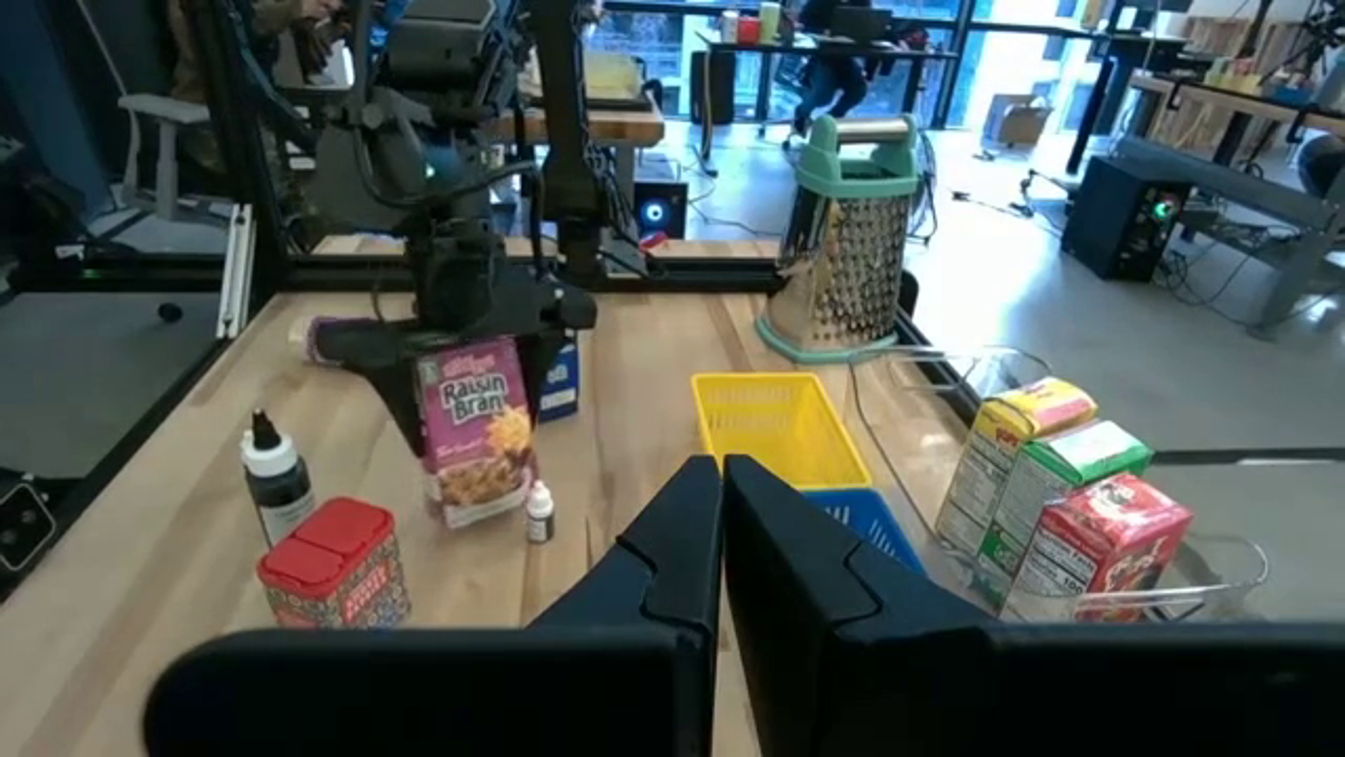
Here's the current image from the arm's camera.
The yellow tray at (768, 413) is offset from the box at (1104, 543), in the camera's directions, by 0.133 m left, 0.053 m up and 0.261 m forward.
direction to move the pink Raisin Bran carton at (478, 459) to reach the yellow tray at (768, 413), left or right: right
